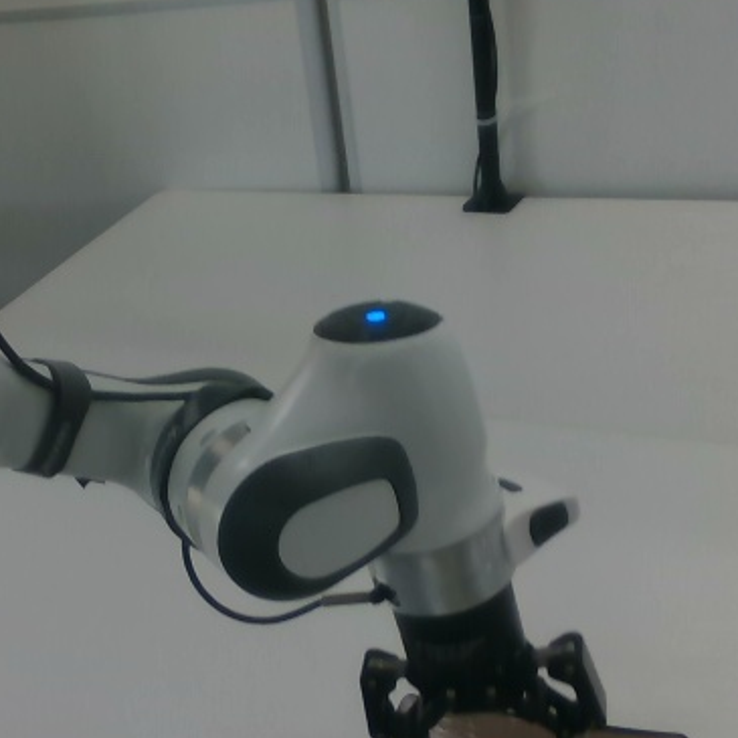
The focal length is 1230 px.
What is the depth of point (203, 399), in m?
0.70
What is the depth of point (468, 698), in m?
0.78
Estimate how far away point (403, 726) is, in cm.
81.3
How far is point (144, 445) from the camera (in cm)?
71.1
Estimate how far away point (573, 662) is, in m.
0.74
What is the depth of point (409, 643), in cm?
74.5
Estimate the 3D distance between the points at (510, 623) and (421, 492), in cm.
12.4
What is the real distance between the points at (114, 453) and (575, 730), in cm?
34.2
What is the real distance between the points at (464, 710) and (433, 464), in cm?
20.7
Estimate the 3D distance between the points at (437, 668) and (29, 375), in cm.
29.9
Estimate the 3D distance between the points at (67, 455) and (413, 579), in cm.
20.8
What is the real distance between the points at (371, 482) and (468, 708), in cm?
22.7
